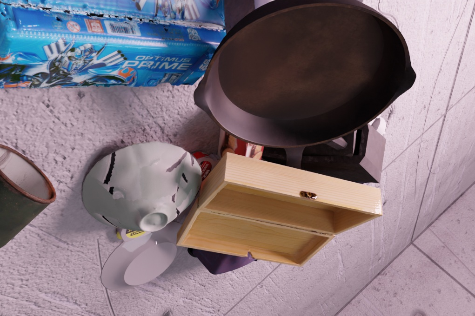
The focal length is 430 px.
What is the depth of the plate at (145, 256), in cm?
77.5
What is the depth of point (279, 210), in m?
0.651
